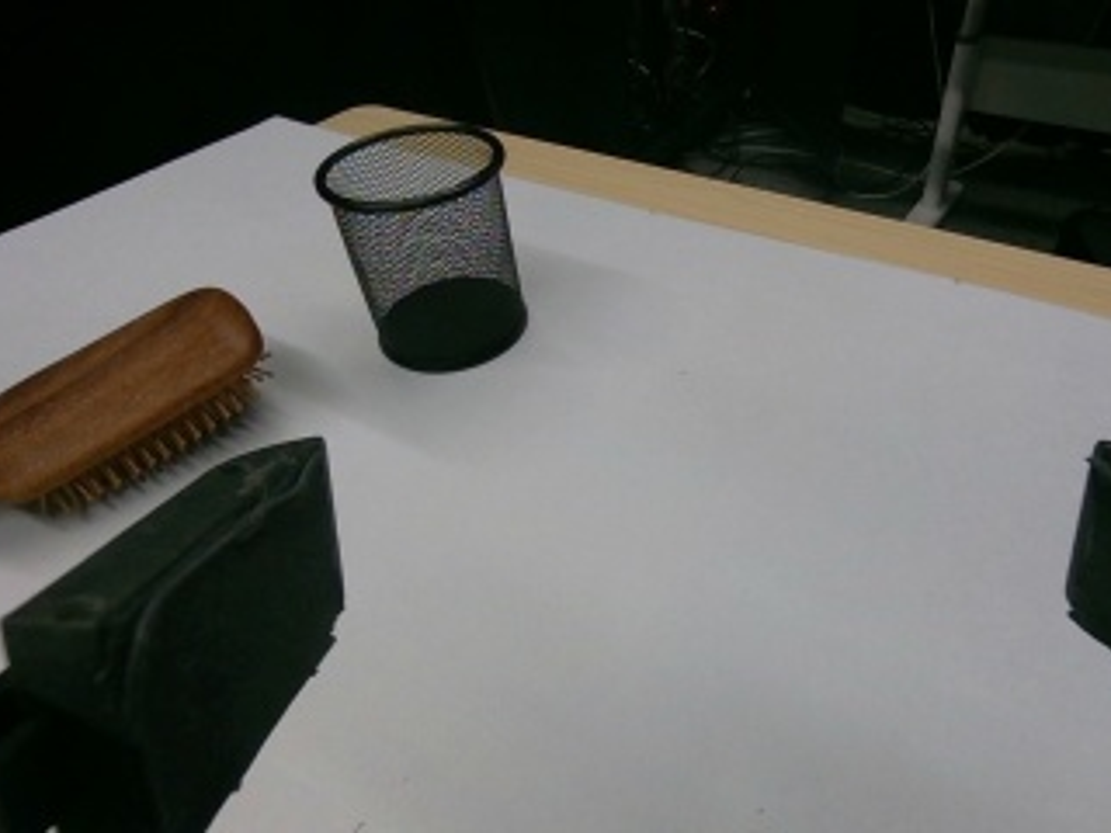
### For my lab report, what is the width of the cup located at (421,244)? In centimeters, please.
Best guess: 7.6 cm.

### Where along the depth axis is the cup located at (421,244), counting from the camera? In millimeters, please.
Looks like 344 mm.

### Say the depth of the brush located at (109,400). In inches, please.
Roughly 13.1 in from the viewpoint.

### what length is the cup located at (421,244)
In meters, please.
0.124 m, roughly.

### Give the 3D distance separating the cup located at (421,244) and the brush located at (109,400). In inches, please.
6.1 in or so.

